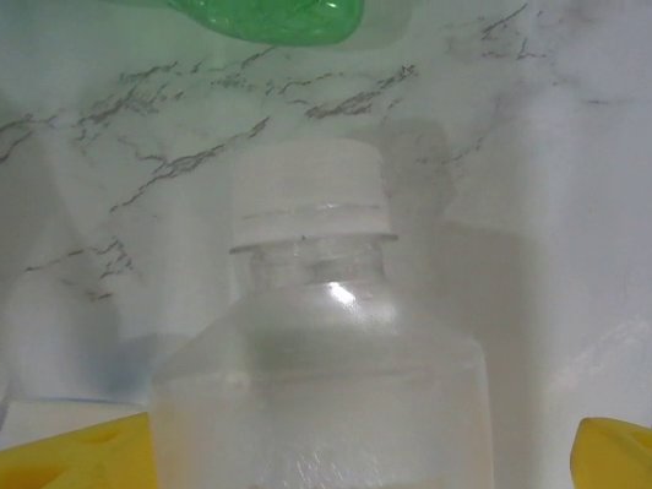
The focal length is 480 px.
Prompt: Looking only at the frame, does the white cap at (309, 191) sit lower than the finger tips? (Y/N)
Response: N

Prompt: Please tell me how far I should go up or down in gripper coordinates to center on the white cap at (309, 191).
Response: up: 0.047 m

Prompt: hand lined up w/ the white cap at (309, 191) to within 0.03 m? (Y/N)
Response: N

